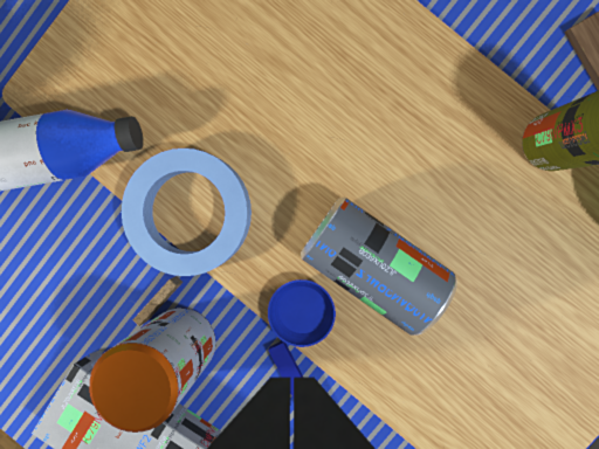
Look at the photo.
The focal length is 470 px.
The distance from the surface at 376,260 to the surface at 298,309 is 10.6 cm.
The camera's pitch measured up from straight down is 4°.
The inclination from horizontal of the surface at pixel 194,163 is 0°.
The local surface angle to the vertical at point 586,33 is 90°.
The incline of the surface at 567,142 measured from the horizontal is 90°.
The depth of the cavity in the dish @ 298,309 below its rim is 1.5 cm.
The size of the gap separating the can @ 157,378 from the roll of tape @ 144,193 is 3.5 cm.
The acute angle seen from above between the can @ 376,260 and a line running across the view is 35°.
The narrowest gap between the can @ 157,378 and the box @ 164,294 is 0.5 cm.
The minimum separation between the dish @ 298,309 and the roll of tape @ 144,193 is 5.2 cm.
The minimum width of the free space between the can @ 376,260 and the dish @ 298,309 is 1.5 cm.
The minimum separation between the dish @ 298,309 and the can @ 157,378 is 5.7 cm.
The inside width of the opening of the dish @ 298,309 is 5.9 cm.
